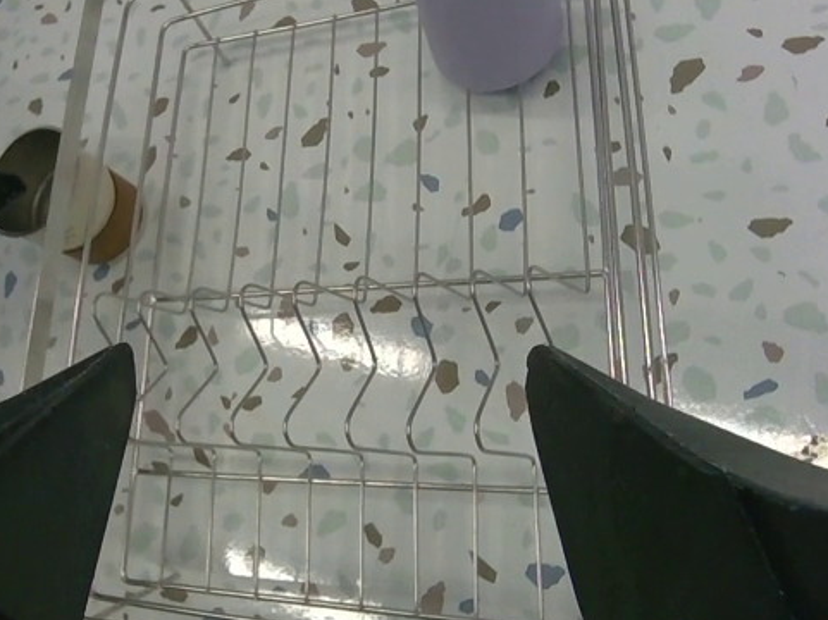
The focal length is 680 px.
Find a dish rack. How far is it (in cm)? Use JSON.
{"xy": [365, 235], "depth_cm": 42.9}
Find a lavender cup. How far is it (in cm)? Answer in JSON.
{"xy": [488, 2], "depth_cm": 33.2}
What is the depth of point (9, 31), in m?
0.617
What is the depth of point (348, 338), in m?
0.414
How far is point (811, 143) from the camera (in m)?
0.350
